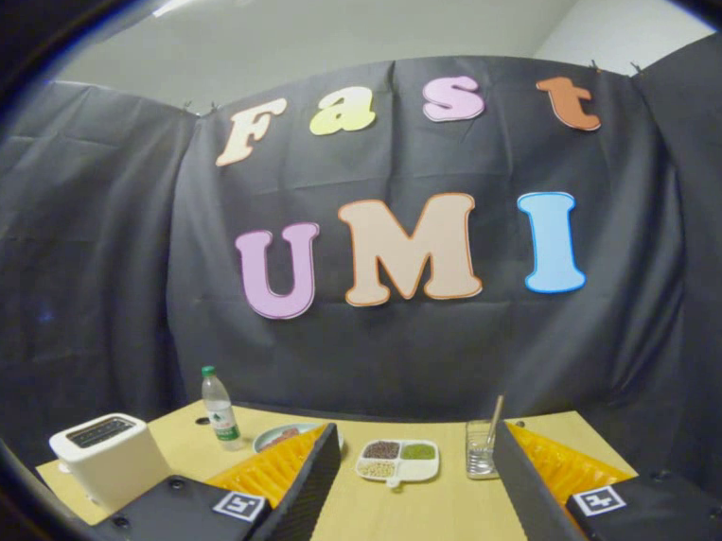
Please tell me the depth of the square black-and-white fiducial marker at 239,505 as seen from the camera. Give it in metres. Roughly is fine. Around 0.06 metres.
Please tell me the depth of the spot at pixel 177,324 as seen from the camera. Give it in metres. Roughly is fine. Around 1.01 metres.
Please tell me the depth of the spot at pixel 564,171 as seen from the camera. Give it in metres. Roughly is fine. Around 0.68 metres.
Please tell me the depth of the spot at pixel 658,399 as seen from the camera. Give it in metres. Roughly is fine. Around 0.50 metres.
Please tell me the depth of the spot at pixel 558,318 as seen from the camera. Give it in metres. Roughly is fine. Around 0.65 metres.
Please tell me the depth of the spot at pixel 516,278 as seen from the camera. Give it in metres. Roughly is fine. Around 0.70 metres.
